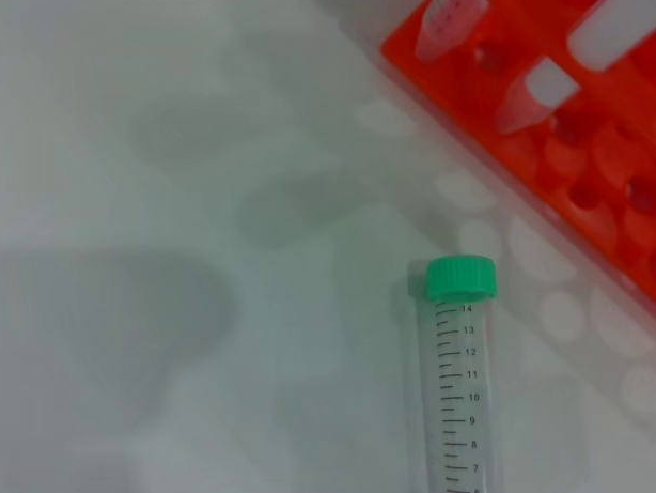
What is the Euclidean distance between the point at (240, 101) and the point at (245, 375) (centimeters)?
8.5 centimeters
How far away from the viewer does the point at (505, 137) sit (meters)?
0.219 meters
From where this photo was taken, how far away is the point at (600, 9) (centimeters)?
16.4 centimeters
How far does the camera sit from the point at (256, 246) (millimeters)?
192 millimeters
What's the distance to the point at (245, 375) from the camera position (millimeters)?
181 millimeters
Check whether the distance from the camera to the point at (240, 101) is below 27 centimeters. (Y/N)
Y
